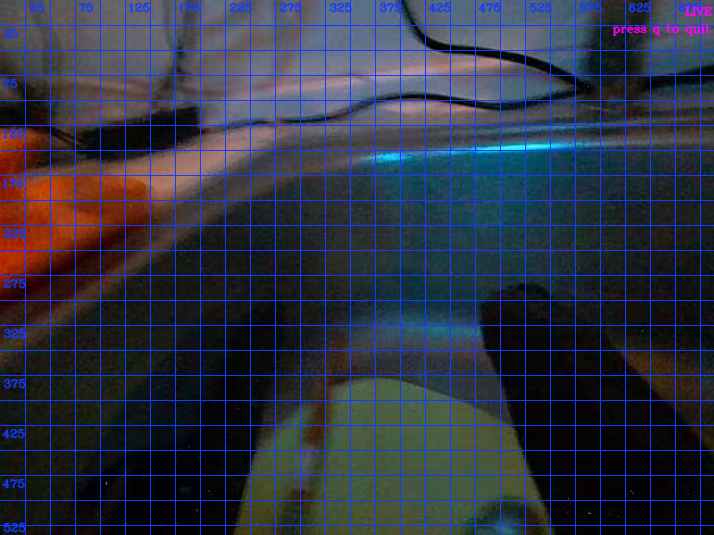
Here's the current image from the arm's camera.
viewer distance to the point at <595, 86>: 28.1 cm
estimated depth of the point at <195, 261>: 27.2 cm
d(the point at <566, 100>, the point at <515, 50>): 5.7 cm
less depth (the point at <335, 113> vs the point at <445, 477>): the point at <445, 477>
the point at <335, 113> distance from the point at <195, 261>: 21.8 cm
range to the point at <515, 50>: 34.4 cm
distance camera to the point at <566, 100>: 32.8 cm
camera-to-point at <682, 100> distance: 29.4 cm
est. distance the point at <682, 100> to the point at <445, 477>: 28.9 cm
